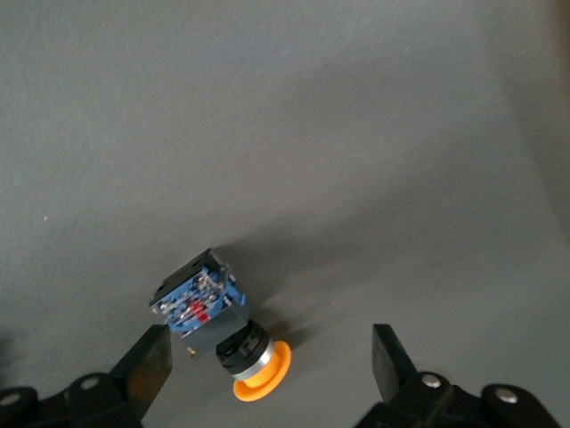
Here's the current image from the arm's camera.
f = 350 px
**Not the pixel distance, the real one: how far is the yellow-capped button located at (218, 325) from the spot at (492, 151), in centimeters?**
Close to 18.1 cm.

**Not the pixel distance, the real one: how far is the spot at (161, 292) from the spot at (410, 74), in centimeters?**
Close to 17.3 cm.

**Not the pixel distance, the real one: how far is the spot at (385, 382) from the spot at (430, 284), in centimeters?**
Close to 10.8 cm.

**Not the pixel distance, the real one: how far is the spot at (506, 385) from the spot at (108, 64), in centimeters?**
Close to 19.8 cm.

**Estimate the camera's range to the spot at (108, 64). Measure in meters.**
It's about 0.159 m away.

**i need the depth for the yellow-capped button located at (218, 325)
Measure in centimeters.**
Around 17.6 cm.

